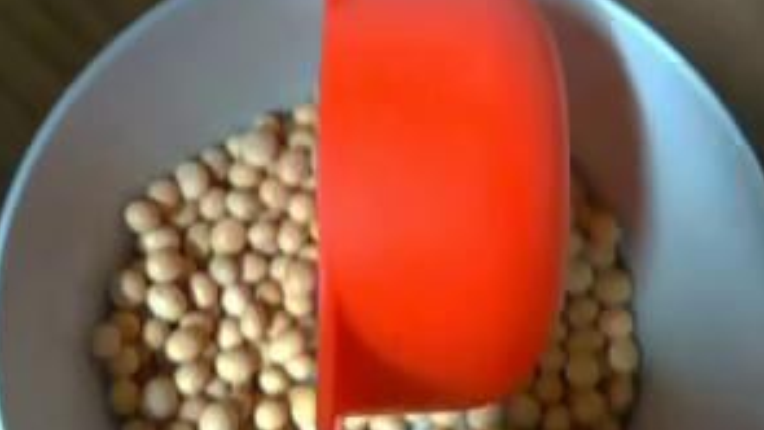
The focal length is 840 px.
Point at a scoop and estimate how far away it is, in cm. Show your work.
Location: (438, 99)
Edges: (318, 266), (559, 268)
Size in the image = √((559 - 318)² + (268 - 266)²) = 241 px
True size ≈ 2.8 cm
Distance from the camera = focal length · true size / size in the image = 840 · 2.8 / 241 = 9.8 cm
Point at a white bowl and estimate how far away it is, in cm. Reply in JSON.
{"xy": [213, 60], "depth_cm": 15.1}
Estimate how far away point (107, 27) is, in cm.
23.0
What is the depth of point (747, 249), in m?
0.127
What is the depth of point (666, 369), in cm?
14.5
